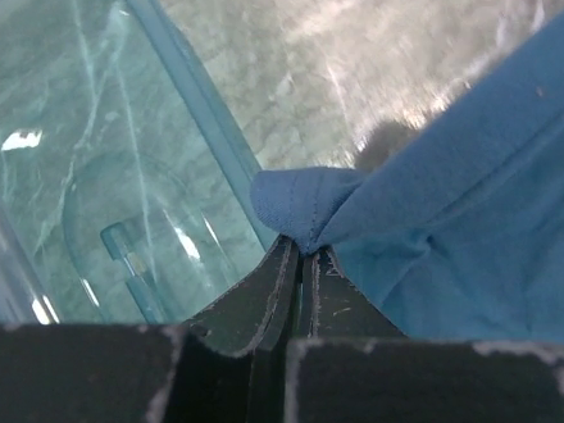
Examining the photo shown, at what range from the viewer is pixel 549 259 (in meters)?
0.213

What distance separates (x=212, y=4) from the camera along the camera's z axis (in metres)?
0.257

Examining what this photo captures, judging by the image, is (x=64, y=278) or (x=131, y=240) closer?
(x=131, y=240)

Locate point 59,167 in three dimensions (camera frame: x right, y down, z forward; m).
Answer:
(-0.133, -0.027, 0.313)

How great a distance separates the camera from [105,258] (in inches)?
12.43

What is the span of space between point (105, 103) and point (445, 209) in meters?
0.199

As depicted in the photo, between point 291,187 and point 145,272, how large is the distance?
19.4cm

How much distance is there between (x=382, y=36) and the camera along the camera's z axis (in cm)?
23.1

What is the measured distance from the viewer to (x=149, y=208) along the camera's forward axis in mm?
297

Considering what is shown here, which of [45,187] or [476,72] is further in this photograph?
[45,187]

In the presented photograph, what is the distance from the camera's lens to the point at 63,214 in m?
0.320

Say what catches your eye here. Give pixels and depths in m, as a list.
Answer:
- t-shirt (305,204): 0.135 m

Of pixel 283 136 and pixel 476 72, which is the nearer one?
pixel 476 72

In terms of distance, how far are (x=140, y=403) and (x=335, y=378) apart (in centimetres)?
1.2

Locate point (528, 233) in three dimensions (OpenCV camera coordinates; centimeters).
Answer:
(10.9, 1.0, 21.4)

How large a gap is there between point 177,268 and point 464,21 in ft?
0.668

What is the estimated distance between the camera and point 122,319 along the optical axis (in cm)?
32.1

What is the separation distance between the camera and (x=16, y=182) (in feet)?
1.073
